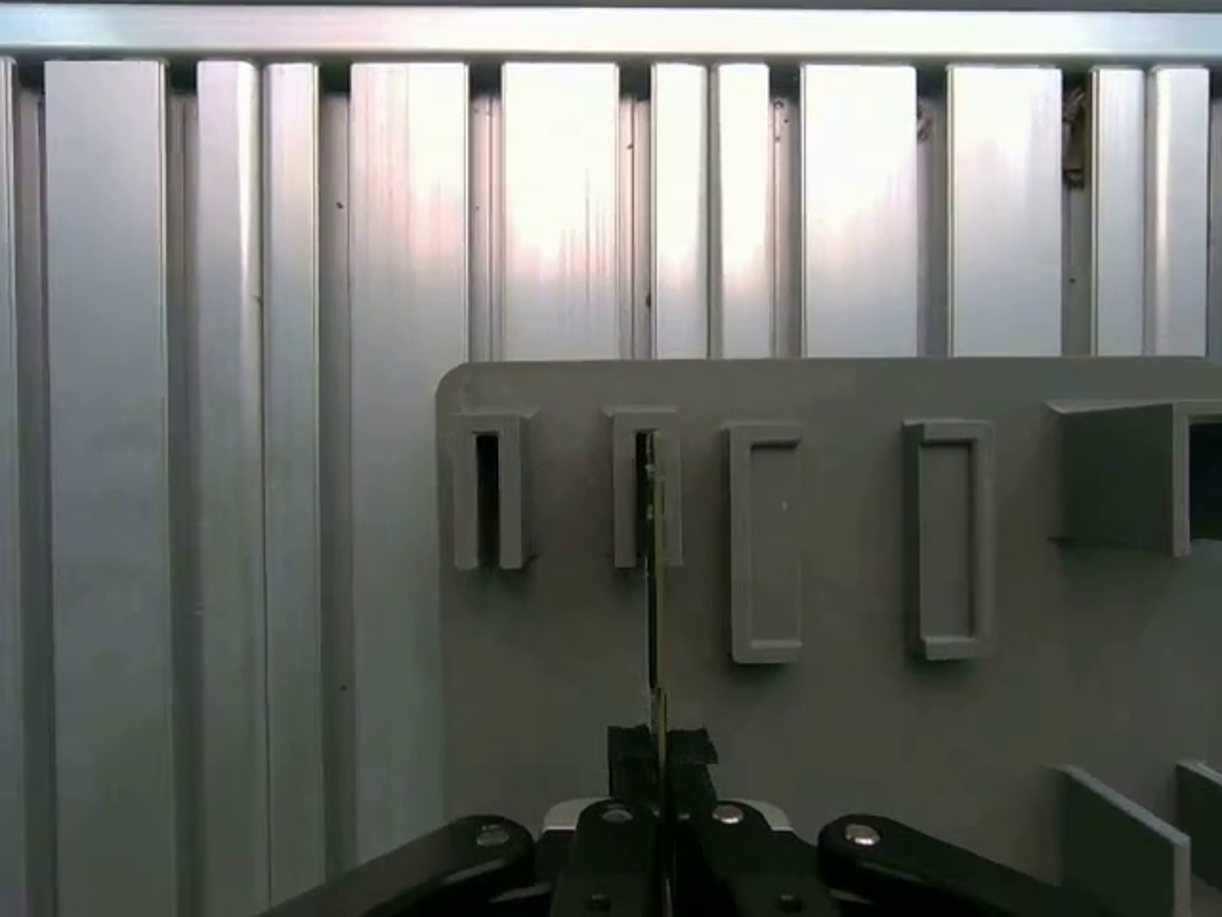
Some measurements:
Please say which way the grey holder block at <948, 453> must be moved horizontally for it to be centred in this photo.
left

Hey, the place where the grey holder block at <948, 453> is: how would the grey holder plate at <944, 577> have to move to get there, in the camera's left/right, up/down and forward/back? (Unit: millimeters)
right by 1 mm, up by 31 mm and back by 1 mm

Is the grey holder block at <948, 453> narrow enough to fit between gripper fingers that open to 10 mm?
no

